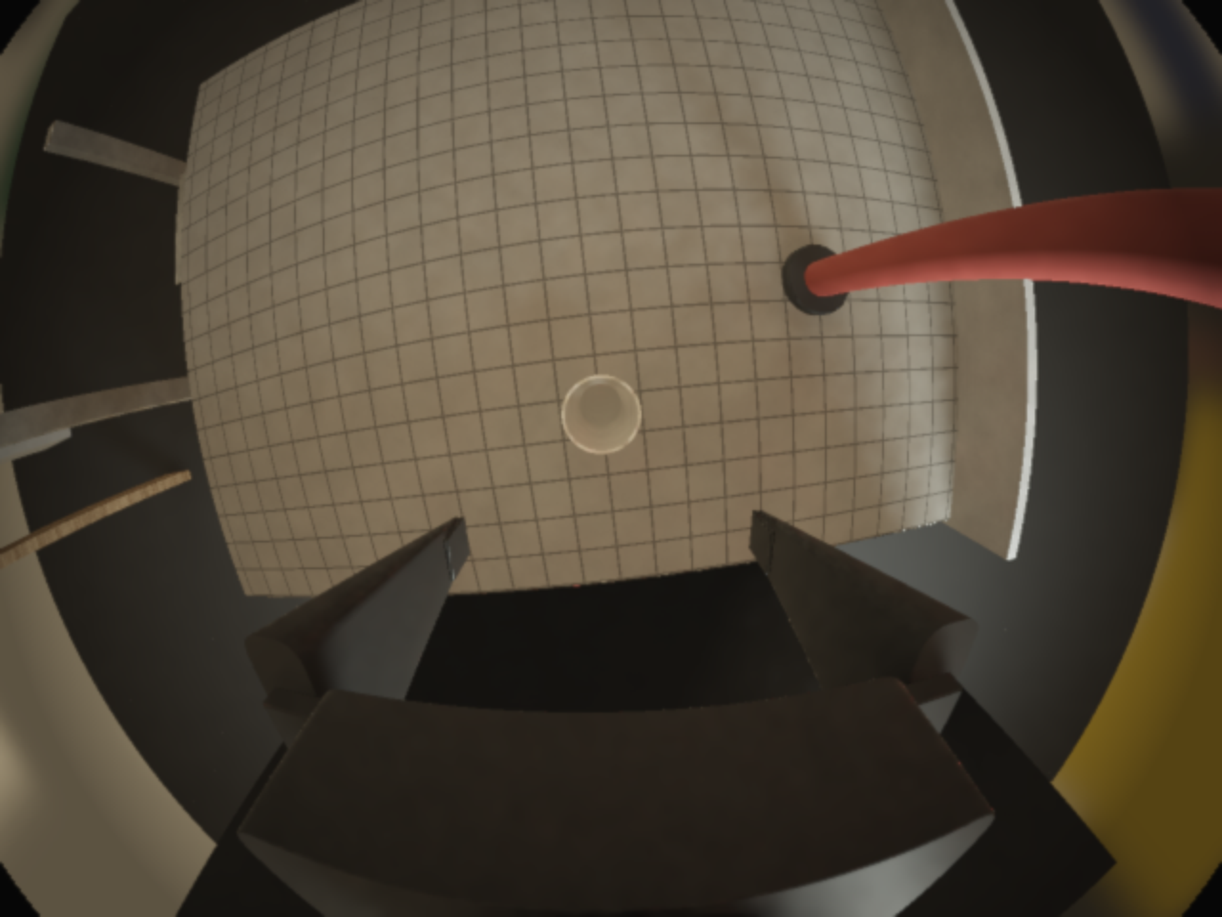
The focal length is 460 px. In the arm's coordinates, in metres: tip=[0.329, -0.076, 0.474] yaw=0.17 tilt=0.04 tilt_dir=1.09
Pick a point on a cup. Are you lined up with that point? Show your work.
Cup: at (600, 413)
Spot straight below the gripper: (599, 407)
Error right in the image ≈ 0.002 m
Error up in the image ≈ -0.006 m
Image right, in the arm's axes = (cos(yaw), sin(yaw)) = (cos(0.17), sin(0.17)) = (0.986, 0.169)
Image up, in the arm's axes = (-sin(yaw), cos(yaw)) = (-0.169, 0.986)
Move = error right × image right + error up × image up = 0.002 × (0.986, 0.169) + (-0.006) × (-0.169, 0.986) = (0.003, -0.006) m
Target = tip + move = (0.329, -0.076) + (0.003, -0.006) = (0.332, -0.082) m
Length of the move = √(0.003² + (-0.006)²) = 0.007 m
Lined up (within 0.02 m)? 0.007 < 0.02, so yes
